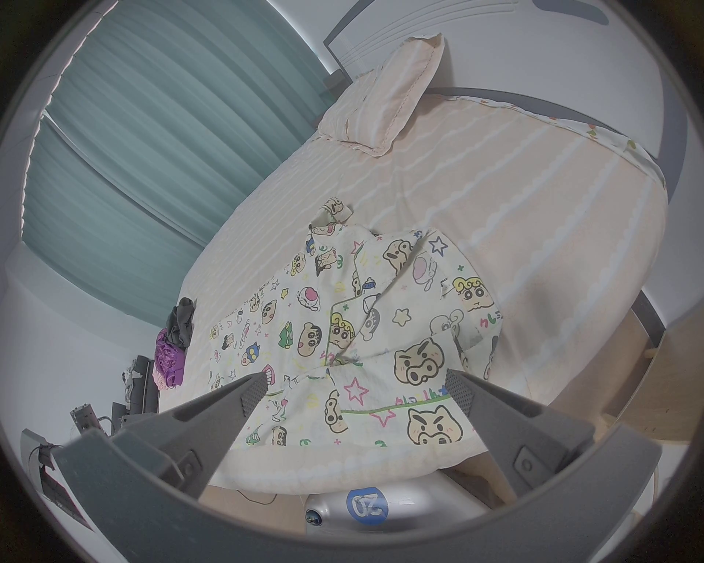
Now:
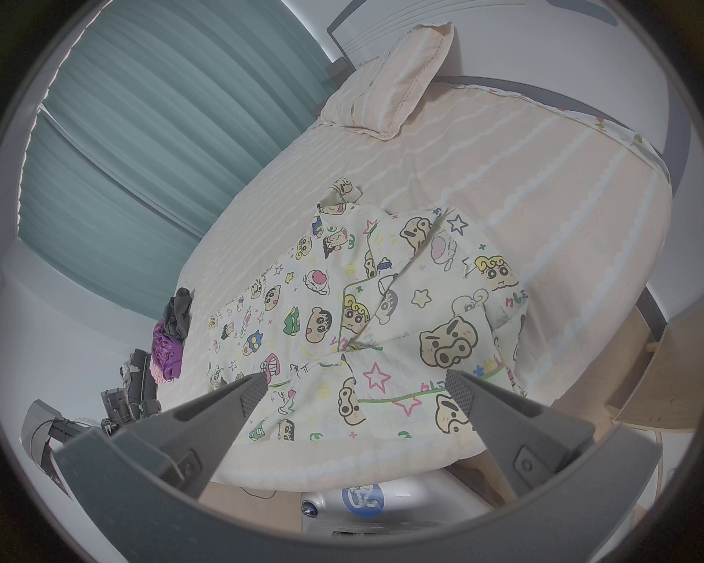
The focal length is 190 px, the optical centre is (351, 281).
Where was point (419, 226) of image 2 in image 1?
[401, 248]
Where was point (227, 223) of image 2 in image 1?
[228, 234]
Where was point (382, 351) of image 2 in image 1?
[362, 367]
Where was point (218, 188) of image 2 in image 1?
[220, 199]
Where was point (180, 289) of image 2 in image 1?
[183, 299]
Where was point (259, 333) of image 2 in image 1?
[256, 345]
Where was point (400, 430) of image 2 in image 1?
[377, 439]
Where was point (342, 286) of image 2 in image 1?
[331, 304]
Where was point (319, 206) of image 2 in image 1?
[311, 226]
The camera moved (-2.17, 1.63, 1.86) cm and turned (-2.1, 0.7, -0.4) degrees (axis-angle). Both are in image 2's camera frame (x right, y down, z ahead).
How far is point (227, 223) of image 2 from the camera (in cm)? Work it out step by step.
Same point in image 1: (228, 234)
Lens distortion: too large to triangulate
Depth by eye ≈ 90.9 cm
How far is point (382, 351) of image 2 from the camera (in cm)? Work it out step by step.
Same point in image 1: (362, 367)
Lens distortion: small
With the camera's turn undone = (362, 367) rotated by (2.1, -0.7, 0.4) degrees = (359, 359)
Disparity in x = 359 - 382 = -23 px
Pixels from centre = 359 - 351 = 8 px
Depth = (focal length × move right - pixels from centre × move ahead) / disparity = (190 × (-2.17) - 8 × 1.86) / (-23) = (-412.3 - 14.88) / (-23) = -427.18 / (-23) = 18.6 cm
